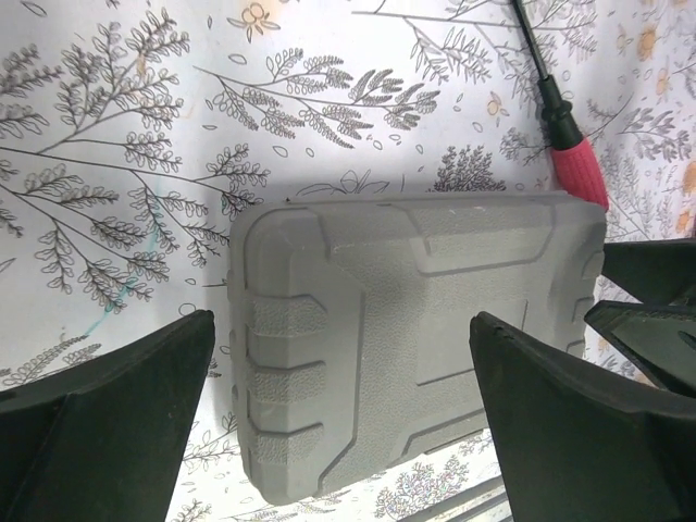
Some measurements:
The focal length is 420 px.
From where the picture was taken, the spot at pixel x=189, y=405 is about 12.7 centimeters away.
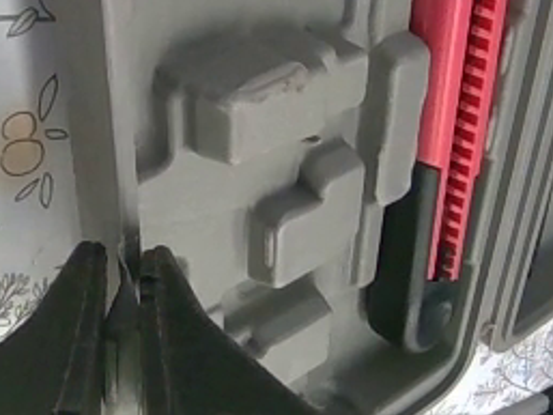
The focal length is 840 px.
From where the picture was taken, the spot at pixel x=24, y=364 is about 8.8 centimeters away.
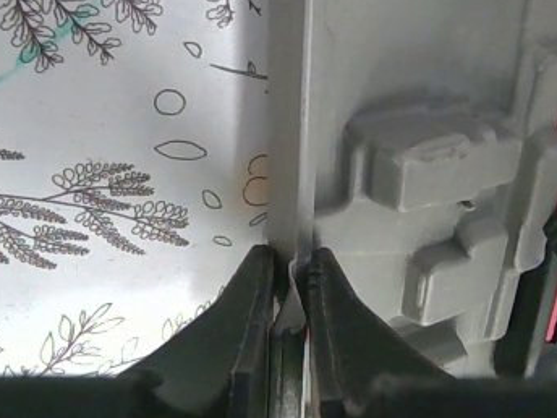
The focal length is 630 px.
From where the picture was taken, the spot at pixel x=449, y=83 is about 14.8 centimeters away.
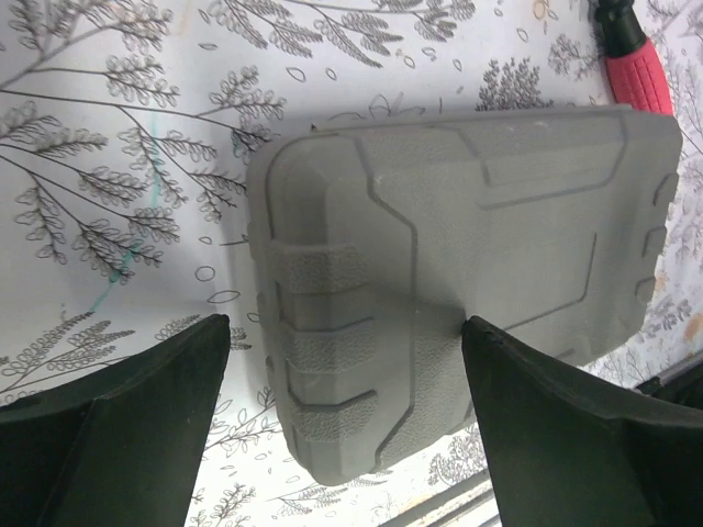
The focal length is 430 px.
From where the picture was taken, the spot at pixel x=580, y=416 is about 7.2 centimeters away.
